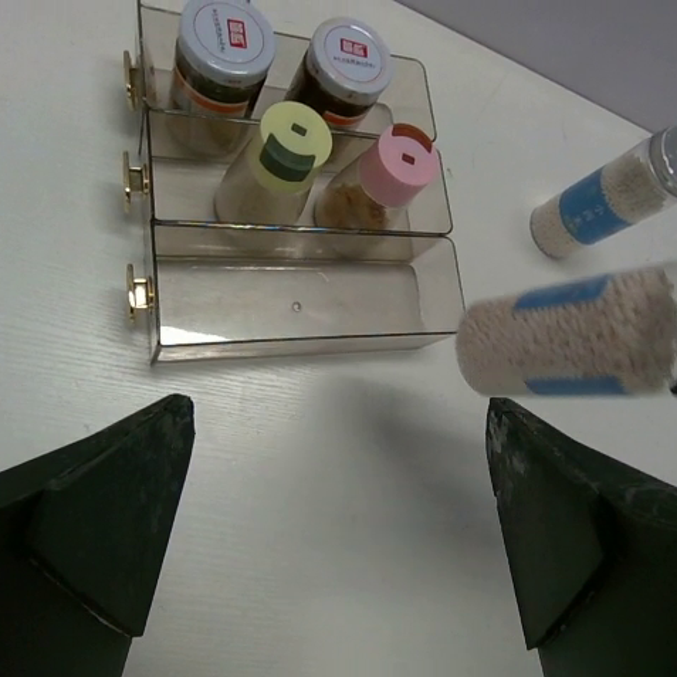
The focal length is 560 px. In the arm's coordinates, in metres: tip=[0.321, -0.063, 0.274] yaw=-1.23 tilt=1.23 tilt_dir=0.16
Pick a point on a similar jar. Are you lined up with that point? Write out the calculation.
Similar jar: pixel (227, 41)
Spot straight below the gripper: (182, 473)
Gap right in the image ~ -0.013 m (measured parallel to the ground, though from here the point appears right of the landing spot)
Gap up in the image ~ 0.258 m
Image right, in the arm's axes = (cos(yaw), sin(yaw)) = (cos(-1.23), sin(-1.23)) = (0.334, -0.942)
Image up, in the arm's axes = (-sin(yaw), cos(yaw)) = (0.942, 0.334)
Move = gap right * image right + gap up * image up = -0.013 * (0.334, -0.942) + 0.258 * (0.942, 0.334) = (0.239, 0.098) m
Target = tip + move = (0.321, -0.063) + (0.239, 0.098) = (0.560, 0.035) m
Length of the move = sqrt(0.239**2 + 0.098**2) = 0.258 m
Lined up (within 0.02 m)? 0.258 >= 0.02, so no
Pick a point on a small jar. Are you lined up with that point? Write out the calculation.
Small jar: pixel (666, 169)
Spot straight below the gripper: (182, 473)
Gap right in the image ~ 0.316 m
Gap up in the image ~ 0.230 m
Image right, in the arm's axes = (cos(yaw), sin(yaw)) = (cos(-1.23), sin(-1.23)) = (0.334, -0.942)
Image up, in the arm's axes = (-sin(yaw), cos(yaw)) = (0.942, 0.334)
Move = gap right * image right + gap up * image up = 0.316 * (0.334, -0.942) + 0.230 * (0.942, 0.334) = (0.322, -0.221) m
Target = tip + move = (0.321, -0.063) + (0.322, -0.221) = (0.643, -0.284) m
Length of the move = sqrt(0.322**2 + (-0.221)**2) = 0.391 m
Lined up (within 0.02 m)? 0.391 >= 0.02, so no
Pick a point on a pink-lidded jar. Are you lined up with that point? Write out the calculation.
Pink-lidded jar: pixel (369, 197)
Spot straight below the gripper: (182, 473)
Gap right in the image ~ 0.098 m
Gap up in the image ~ 0.188 m
Image right, in the arm's axes = (cos(yaw), sin(yaw)) = (cos(-1.23), sin(-1.23)) = (0.334, -0.942)
Image up, in the arm's axes = (-sin(yaw), cos(yaw)) = (0.942, 0.334)
Move = gap right * image right + gap up * image up = 0.098 * (0.334, -0.942) + 0.188 * (0.942, 0.334) = (0.210, -0.030) m
Target = tip + move = (0.321, -0.063) + (0.210, -0.030) = (0.531, -0.093) m
Length of the move = sqrt(0.210**2 + (-0.030)**2) = 0.212 m
Lined up (within 0.02 m)? 0.212 >= 0.02, so no
